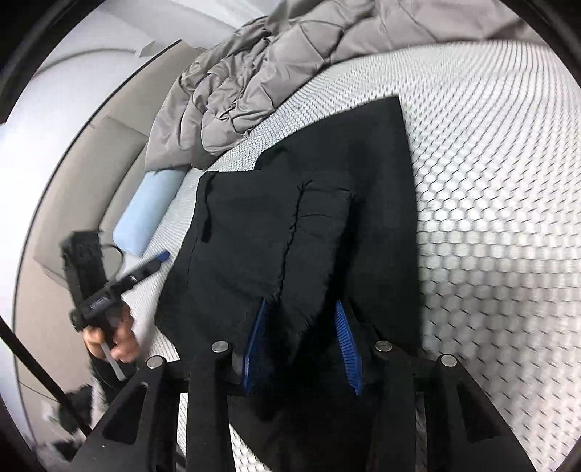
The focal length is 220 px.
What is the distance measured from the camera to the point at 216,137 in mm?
507

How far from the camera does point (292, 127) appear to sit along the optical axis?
0.339 meters

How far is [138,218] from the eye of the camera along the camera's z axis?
0.684m

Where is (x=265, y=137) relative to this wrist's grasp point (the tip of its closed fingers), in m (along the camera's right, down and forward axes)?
(-0.073, -0.257, 0.273)

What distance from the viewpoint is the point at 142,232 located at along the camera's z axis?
67.2cm

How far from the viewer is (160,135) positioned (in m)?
0.668

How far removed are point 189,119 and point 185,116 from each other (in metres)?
0.036

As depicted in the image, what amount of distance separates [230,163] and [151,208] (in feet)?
1.491

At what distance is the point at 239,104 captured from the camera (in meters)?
0.478

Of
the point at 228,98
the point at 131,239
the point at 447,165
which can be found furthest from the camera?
the point at 131,239

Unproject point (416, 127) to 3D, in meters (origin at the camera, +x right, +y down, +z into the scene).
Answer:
(0.099, -0.106, 0.157)

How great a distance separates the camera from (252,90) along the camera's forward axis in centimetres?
43.7

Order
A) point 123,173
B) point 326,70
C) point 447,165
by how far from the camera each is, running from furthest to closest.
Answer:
point 123,173 > point 326,70 > point 447,165

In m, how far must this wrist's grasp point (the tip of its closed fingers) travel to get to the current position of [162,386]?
0.089

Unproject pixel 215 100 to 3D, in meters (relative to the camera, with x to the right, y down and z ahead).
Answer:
(-0.253, -0.438, 0.522)

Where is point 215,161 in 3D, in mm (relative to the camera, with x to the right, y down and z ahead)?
(-237, -241, 555)

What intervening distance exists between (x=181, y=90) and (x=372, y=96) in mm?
786

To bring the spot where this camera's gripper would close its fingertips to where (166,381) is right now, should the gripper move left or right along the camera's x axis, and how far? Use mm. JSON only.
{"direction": "left", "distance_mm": 49}

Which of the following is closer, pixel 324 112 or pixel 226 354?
pixel 226 354

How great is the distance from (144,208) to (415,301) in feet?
2.927

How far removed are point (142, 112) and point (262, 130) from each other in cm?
114.8

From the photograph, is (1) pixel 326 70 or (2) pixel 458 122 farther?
(1) pixel 326 70

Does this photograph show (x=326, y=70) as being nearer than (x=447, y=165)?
No

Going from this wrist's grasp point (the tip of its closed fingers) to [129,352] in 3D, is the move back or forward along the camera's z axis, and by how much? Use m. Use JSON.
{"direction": "forward", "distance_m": 0.090}

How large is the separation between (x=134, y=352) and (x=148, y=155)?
2.656ft

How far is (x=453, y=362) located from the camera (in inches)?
2.45

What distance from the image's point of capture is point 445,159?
0.131 meters
